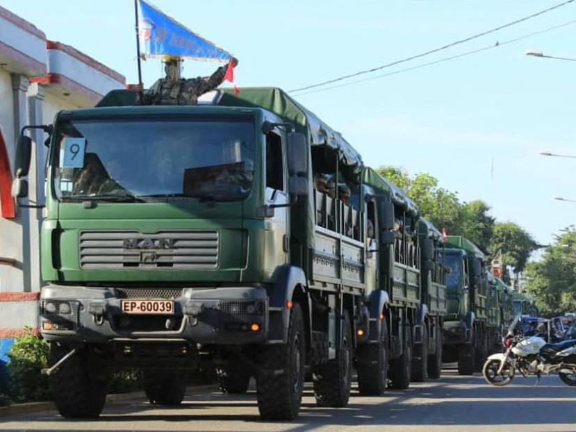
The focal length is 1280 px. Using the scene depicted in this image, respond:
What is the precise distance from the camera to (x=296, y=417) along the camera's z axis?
524 inches

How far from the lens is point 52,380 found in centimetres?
1300

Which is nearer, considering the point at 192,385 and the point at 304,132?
the point at 304,132

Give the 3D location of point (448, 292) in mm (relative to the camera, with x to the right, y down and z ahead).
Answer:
(3837, 1836, 30513)

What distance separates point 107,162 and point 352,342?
5566mm

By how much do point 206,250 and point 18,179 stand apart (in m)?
2.05

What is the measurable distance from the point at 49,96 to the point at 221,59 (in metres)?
6.78

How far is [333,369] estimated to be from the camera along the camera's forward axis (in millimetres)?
15585

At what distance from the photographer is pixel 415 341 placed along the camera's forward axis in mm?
23546

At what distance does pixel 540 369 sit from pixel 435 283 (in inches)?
170

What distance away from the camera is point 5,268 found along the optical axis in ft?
69.9

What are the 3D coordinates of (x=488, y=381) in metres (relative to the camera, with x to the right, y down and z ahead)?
(3.73, 3.08, 23.67)

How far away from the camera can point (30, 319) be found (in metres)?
17.2

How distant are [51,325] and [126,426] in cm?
121

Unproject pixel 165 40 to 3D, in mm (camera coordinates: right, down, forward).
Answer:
(-1564, -2232, 16322)

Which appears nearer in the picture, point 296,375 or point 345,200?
point 296,375

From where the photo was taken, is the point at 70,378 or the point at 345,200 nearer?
the point at 70,378

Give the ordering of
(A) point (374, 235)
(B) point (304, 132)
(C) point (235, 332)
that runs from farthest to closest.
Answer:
(A) point (374, 235) > (B) point (304, 132) > (C) point (235, 332)

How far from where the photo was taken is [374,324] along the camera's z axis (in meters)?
18.1

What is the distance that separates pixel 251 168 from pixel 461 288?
19369 mm

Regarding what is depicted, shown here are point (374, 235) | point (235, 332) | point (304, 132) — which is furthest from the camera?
point (374, 235)

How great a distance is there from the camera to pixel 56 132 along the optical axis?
12524 mm

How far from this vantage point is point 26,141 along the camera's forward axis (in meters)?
12.5
